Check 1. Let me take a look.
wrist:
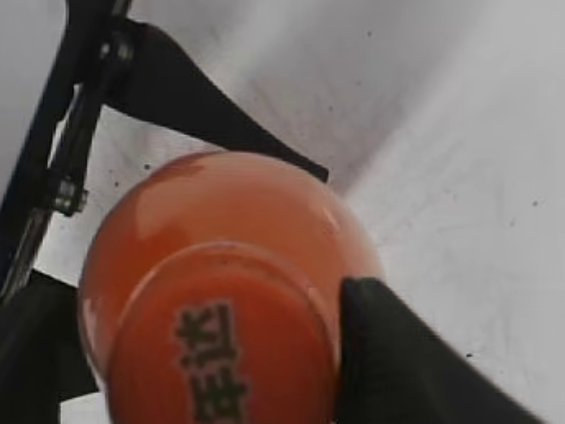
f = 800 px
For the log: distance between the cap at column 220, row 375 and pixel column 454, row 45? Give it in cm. 26.0
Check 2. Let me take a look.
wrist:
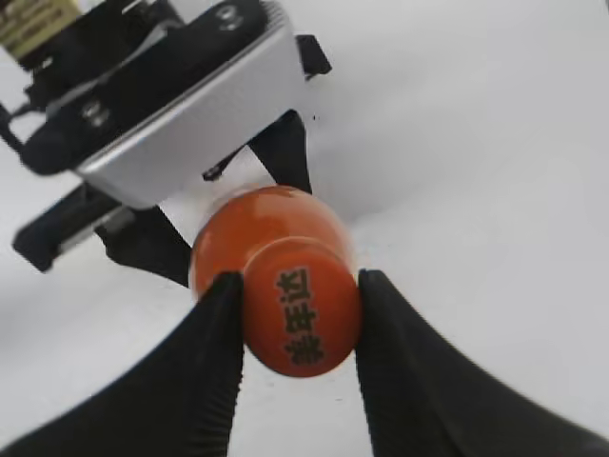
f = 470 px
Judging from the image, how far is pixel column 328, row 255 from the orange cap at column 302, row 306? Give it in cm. 1.3
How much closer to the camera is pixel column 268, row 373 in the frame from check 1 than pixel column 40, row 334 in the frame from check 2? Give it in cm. 21.9
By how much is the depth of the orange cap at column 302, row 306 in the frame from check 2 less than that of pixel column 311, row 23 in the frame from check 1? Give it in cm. 23.3
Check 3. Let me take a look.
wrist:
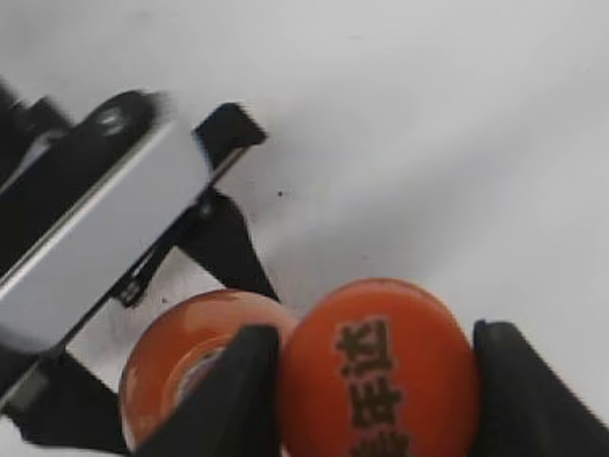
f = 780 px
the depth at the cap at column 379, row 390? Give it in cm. 10.1
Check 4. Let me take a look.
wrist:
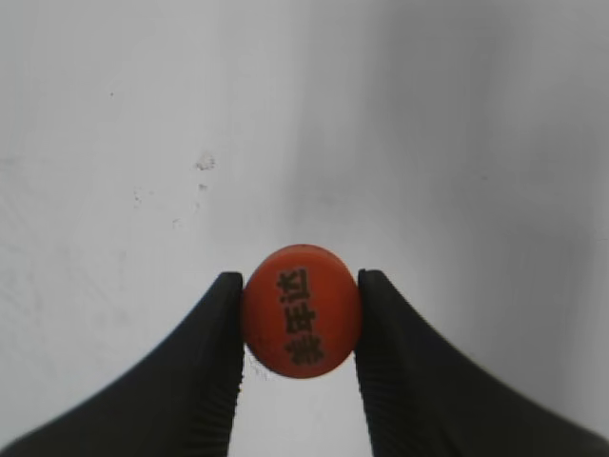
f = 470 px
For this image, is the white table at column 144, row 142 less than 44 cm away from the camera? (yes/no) yes
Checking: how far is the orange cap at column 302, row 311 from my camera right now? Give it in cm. 10.1
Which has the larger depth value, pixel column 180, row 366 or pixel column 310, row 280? pixel column 310, row 280
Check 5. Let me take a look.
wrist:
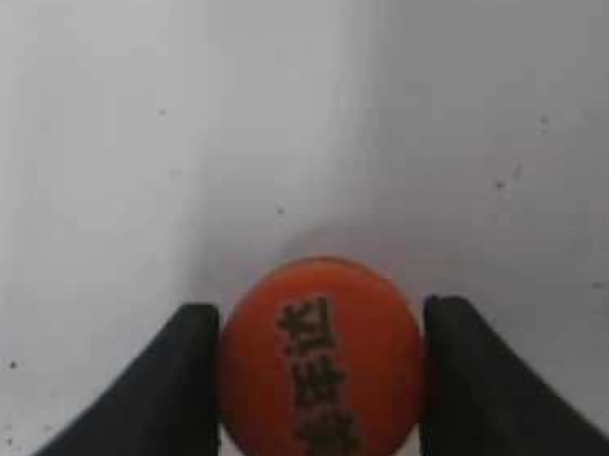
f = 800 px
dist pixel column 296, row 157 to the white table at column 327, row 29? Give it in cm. 2.0
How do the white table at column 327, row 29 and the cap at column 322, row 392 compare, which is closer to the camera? cap
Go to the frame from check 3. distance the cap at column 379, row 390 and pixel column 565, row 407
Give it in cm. 2.4
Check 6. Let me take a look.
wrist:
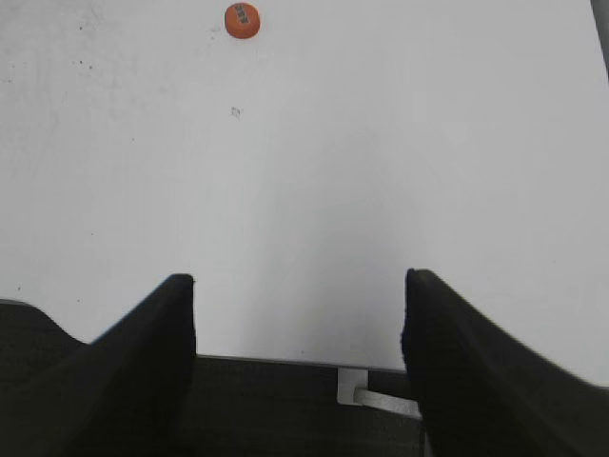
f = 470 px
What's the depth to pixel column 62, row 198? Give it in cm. 32.8
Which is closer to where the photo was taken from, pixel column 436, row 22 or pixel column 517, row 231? pixel column 517, row 231
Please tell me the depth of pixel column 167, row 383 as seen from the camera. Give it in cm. 9.8
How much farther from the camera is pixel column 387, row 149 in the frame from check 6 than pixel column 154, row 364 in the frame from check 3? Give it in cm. 13.5
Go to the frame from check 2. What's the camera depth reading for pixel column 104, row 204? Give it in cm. 20.2
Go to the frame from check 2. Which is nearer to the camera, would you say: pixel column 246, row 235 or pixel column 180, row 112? pixel column 180, row 112
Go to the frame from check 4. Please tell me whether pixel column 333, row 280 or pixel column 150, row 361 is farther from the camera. pixel column 333, row 280
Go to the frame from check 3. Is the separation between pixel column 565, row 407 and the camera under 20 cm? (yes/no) yes
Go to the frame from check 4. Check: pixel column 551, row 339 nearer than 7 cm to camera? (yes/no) no
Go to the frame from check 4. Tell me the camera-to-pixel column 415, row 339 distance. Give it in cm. 8.5
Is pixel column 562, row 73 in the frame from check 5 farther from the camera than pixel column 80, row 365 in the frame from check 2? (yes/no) no
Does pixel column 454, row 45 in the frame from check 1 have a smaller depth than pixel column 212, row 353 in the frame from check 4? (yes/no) no
